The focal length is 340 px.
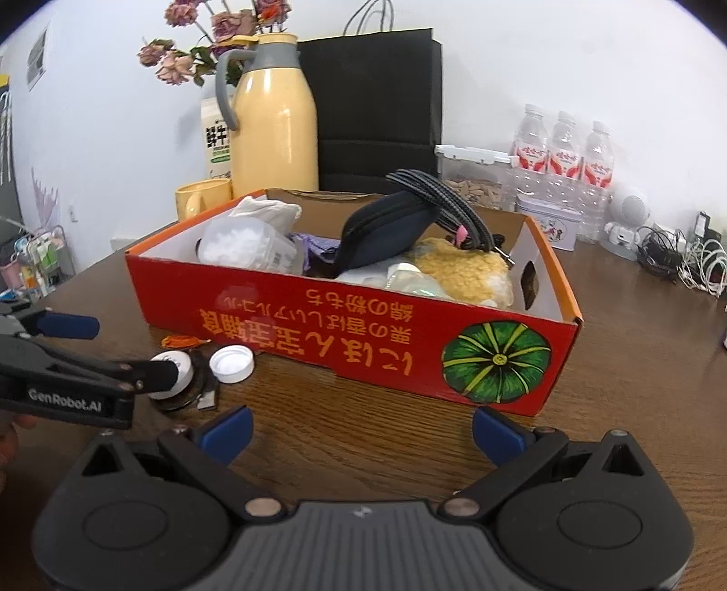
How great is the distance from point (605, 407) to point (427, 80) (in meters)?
0.48

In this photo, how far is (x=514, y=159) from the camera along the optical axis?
42.7 centimetres

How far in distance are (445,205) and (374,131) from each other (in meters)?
0.38

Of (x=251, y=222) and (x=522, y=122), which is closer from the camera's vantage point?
(x=251, y=222)

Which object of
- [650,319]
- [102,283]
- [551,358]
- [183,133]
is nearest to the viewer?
[551,358]

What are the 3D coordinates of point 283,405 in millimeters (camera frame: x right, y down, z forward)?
(-49, 46, 195)

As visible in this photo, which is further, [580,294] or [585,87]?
[585,87]

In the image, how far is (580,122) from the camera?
426 mm

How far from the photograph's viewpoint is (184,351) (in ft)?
0.74

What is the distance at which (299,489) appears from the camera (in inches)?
5.86

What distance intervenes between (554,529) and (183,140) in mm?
1019

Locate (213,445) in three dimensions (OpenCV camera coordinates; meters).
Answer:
(-0.049, 0.038, 0.096)

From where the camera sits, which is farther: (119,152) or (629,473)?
(119,152)

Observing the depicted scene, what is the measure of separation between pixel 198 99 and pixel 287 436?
88.5 centimetres

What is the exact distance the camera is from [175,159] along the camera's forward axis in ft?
2.50

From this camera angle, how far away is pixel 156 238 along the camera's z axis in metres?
0.26

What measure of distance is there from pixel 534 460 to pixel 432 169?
1.681ft

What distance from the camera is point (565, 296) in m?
0.17

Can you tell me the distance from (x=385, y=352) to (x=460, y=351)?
4.2 centimetres

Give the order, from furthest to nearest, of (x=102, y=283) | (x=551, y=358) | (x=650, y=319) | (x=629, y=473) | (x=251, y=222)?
(x=102, y=283) > (x=650, y=319) > (x=251, y=222) > (x=551, y=358) > (x=629, y=473)

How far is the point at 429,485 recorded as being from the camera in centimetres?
15.2

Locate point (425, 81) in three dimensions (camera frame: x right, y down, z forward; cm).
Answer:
(9.0, -37.3, 40.4)

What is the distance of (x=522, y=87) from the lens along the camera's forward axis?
43.6cm
